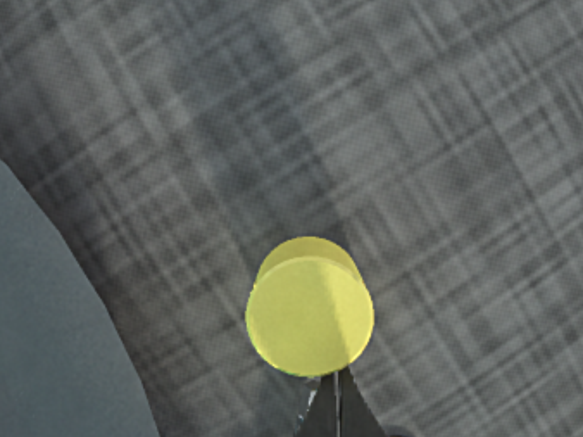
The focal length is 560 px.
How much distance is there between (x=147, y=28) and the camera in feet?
0.50

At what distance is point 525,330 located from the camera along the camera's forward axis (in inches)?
6.29

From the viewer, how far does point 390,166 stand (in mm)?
155

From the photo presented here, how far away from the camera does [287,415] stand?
16.4cm

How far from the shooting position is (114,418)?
0.15 meters

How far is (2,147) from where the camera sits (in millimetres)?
156

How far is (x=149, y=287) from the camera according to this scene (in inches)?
6.31

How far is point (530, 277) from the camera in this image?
6.21 inches

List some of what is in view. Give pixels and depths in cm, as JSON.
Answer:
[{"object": "cylinder", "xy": [309, 308], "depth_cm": 12.8}]
